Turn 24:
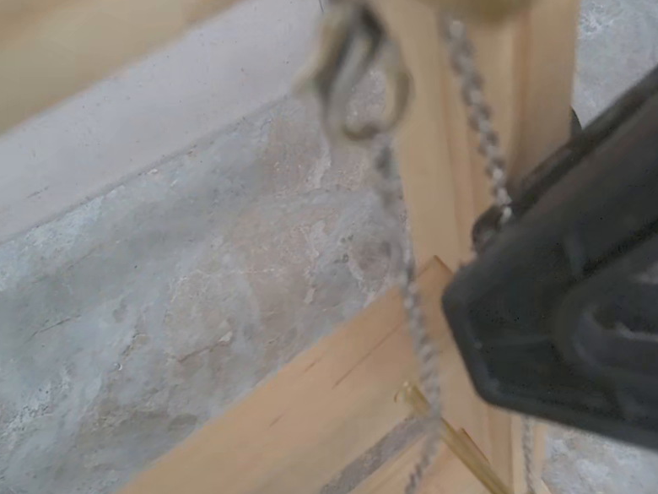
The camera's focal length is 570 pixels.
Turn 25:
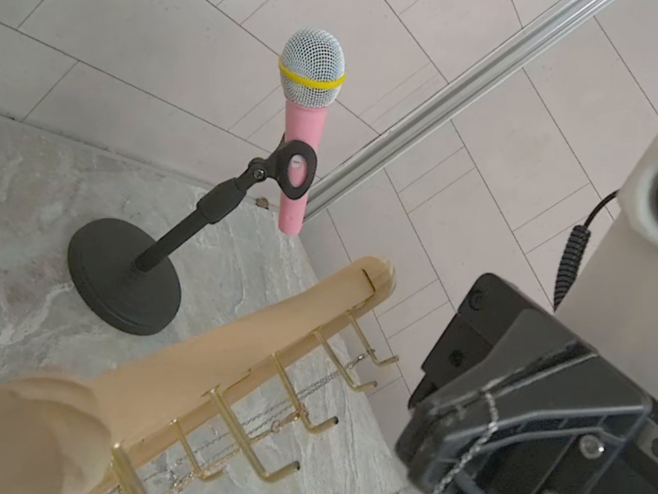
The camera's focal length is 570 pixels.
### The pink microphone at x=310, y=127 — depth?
455 mm

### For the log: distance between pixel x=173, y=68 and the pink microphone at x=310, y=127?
223 mm

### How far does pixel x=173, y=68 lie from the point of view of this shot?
607 mm

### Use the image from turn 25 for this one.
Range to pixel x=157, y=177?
680 mm

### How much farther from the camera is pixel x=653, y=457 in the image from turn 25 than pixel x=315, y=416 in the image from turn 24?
79 mm

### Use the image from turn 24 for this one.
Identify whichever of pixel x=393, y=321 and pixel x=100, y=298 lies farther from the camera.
pixel x=100, y=298

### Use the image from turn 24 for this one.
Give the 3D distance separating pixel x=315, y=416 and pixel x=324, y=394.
4 mm

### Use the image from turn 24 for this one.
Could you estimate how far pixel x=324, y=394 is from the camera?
105 mm

